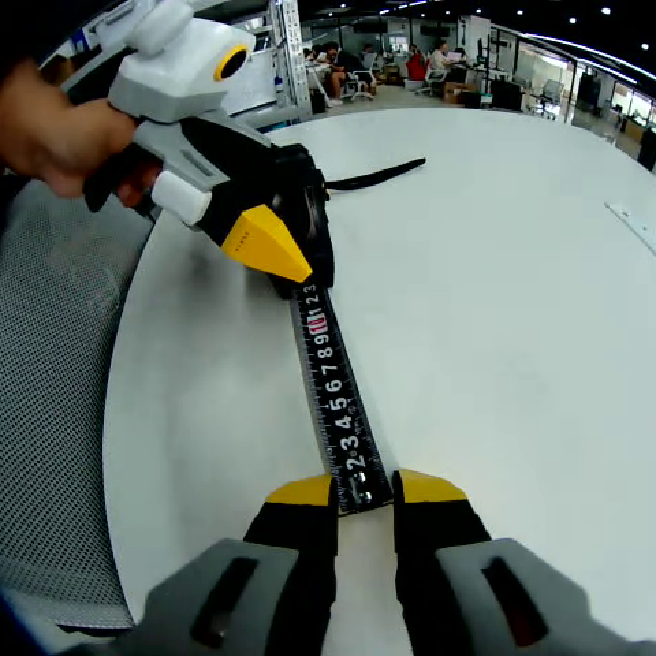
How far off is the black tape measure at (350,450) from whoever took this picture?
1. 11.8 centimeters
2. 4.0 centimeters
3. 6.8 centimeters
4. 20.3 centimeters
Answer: 1
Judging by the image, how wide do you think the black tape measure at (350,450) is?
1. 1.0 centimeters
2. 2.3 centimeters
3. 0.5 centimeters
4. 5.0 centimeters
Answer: 2
